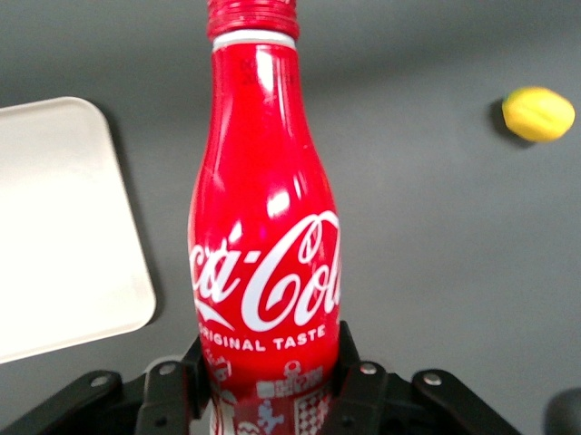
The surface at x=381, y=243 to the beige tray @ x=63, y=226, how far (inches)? About 14.8 inches.
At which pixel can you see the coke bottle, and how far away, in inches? x=265, y=226, 3.7 inches
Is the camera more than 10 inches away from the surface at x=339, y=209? yes
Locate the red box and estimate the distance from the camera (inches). I'd need a view that shows the red box, and this one doesn't.
